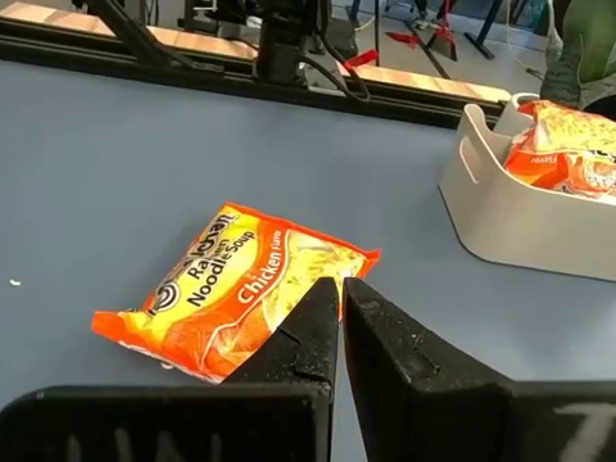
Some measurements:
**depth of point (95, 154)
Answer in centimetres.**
35.5 cm

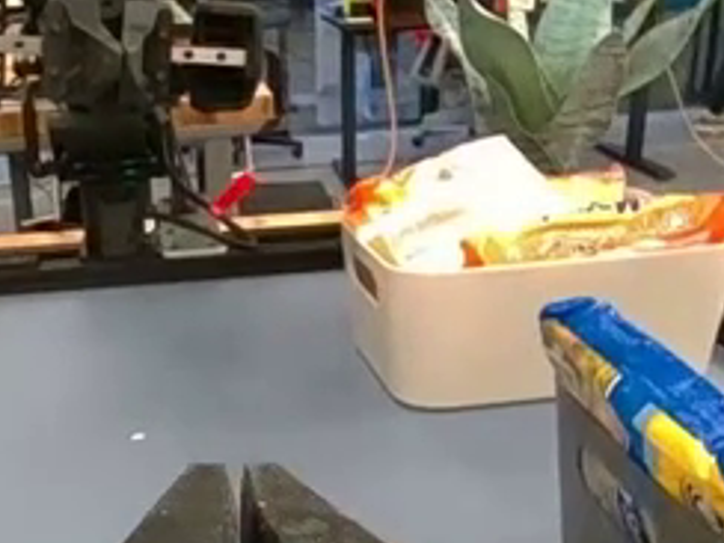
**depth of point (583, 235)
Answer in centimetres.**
52.1 cm

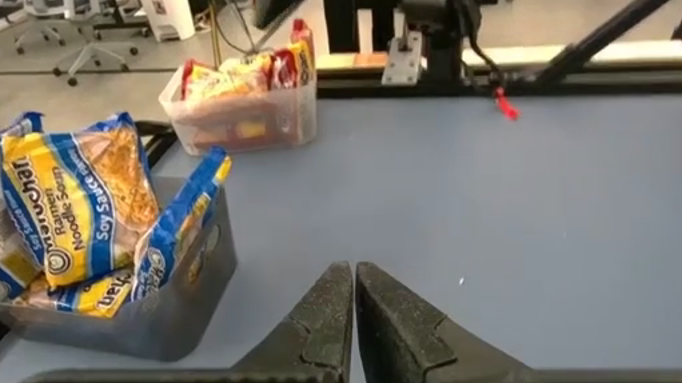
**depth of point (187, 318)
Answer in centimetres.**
31.3 cm

